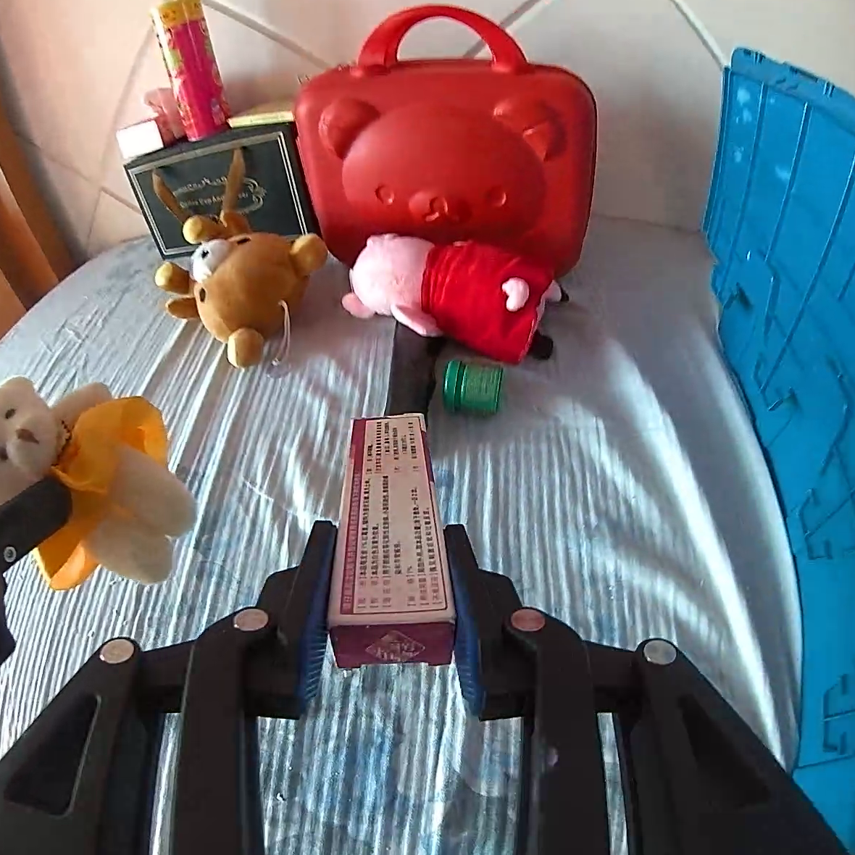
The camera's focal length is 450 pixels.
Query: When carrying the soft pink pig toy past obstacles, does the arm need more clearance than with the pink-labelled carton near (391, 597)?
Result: Yes.
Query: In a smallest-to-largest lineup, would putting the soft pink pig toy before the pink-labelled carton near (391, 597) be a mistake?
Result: Yes.
